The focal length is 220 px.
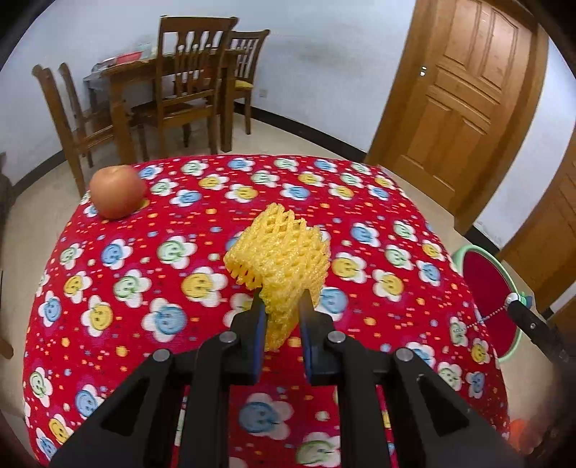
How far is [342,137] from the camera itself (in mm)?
1592

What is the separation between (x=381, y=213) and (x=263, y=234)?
237 mm

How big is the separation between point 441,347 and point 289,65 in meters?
2.025

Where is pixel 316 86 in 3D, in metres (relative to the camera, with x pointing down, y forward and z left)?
(-1.200, 1.449, -0.249)

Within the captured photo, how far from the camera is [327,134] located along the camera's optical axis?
164.7cm

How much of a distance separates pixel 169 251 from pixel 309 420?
0.197 metres

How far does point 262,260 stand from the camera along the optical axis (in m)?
0.108

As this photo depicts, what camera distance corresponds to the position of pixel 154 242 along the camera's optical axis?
0.672 feet

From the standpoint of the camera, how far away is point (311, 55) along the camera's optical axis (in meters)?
1.292

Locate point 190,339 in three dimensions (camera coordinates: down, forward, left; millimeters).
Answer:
(80, 151, 75)

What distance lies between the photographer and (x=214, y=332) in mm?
159

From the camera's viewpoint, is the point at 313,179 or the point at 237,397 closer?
the point at 237,397

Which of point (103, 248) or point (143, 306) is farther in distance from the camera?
point (103, 248)

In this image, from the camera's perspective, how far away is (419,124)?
1305mm

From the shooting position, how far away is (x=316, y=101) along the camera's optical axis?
153.9 cm

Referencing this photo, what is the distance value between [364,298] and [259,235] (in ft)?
0.444

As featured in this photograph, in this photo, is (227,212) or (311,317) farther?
(227,212)
